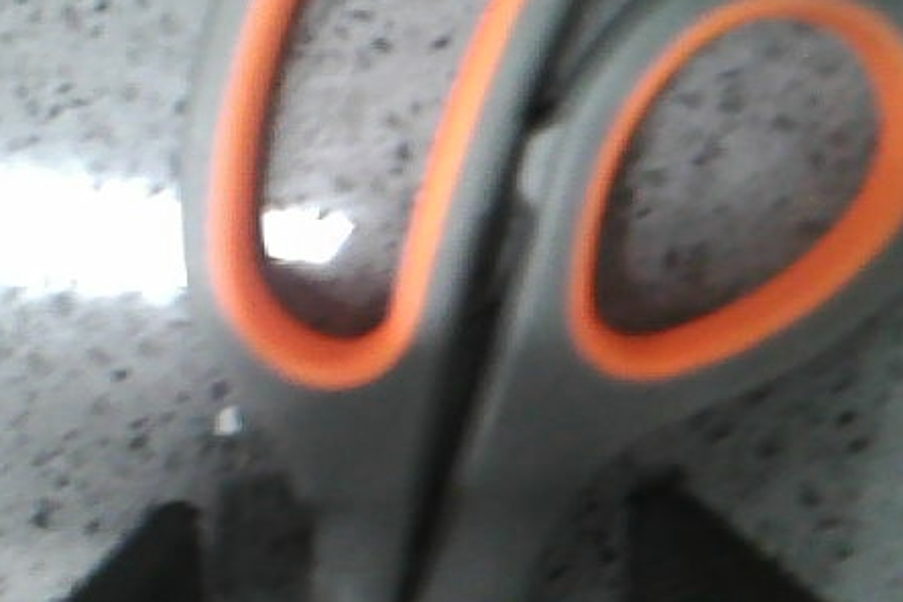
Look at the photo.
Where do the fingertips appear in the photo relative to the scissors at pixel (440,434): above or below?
below

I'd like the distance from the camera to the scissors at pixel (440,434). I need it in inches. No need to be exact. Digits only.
4

